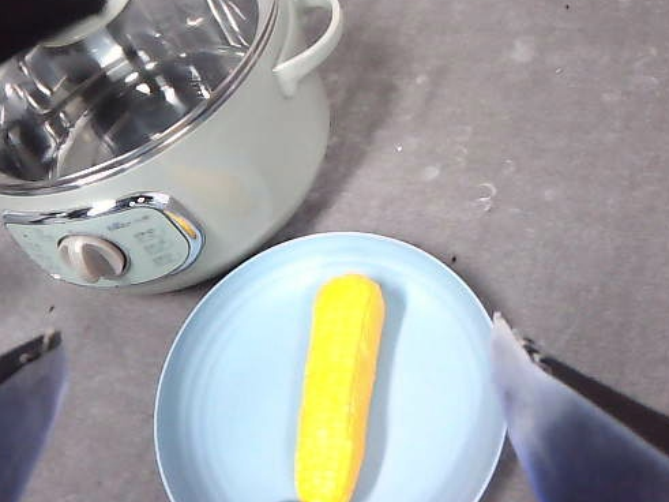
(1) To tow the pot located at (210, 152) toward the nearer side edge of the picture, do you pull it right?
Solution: no
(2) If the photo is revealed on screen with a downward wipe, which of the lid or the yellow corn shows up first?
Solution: the lid
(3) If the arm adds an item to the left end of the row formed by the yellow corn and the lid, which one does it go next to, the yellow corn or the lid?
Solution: the lid
